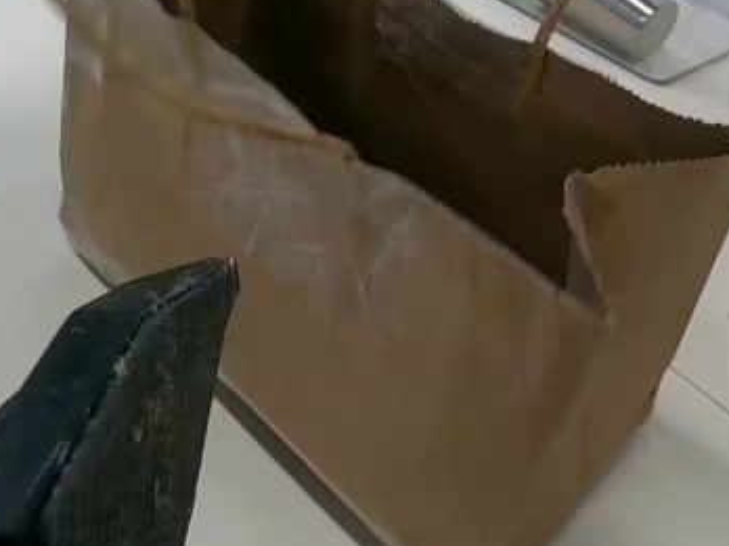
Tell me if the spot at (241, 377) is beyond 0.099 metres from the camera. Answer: yes
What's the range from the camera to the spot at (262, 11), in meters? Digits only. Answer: 0.288
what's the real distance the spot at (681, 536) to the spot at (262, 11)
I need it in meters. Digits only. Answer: 0.225
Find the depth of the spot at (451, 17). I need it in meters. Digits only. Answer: 0.245
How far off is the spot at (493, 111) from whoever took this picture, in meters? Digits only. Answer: 0.249
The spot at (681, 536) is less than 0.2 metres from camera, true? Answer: no
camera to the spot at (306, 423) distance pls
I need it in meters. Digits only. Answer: 0.236
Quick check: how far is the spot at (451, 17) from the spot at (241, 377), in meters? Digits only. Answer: 0.124
